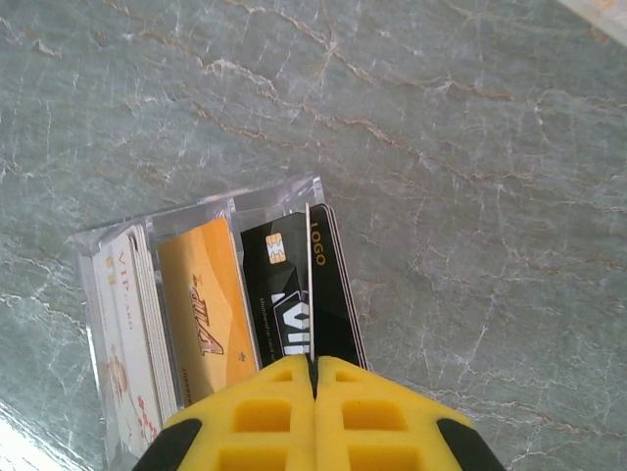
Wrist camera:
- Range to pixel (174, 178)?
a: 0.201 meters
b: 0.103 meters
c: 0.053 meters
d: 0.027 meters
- a
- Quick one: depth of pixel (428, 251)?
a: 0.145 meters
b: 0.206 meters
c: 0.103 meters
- b
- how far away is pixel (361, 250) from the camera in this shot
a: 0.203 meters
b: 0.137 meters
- a
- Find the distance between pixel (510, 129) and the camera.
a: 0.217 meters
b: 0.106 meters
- a
